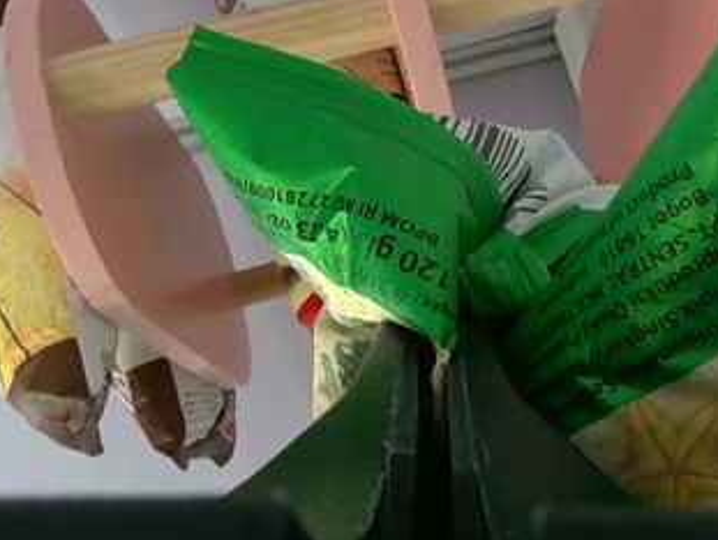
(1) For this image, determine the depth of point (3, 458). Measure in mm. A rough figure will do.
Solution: 859
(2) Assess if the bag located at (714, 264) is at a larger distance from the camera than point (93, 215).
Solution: No.
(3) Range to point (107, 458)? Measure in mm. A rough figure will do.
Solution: 848
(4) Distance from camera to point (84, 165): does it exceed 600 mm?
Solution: No.
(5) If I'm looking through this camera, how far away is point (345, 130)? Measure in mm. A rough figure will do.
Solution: 127
